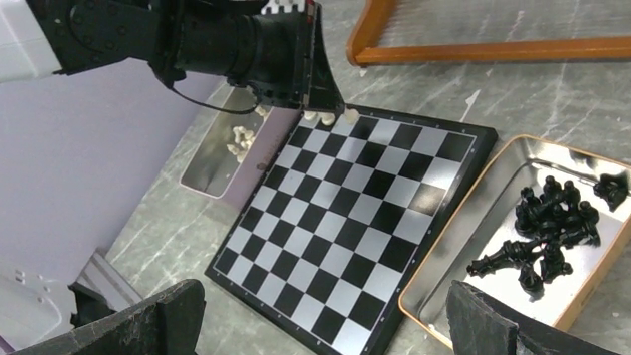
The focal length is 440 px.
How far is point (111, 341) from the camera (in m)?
0.09
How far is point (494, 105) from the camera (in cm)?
46.8
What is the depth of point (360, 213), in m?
0.48
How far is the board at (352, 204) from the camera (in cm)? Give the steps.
True size ≈ 28.1 cm
Edges: (285, 330), (402, 113)
Size in pixels = √((402 - 285)² + (330 - 113)²) = 247 px
Depth = focal length × true size / size in pixels = 440 × 28.1 / 247 = 50.1 cm
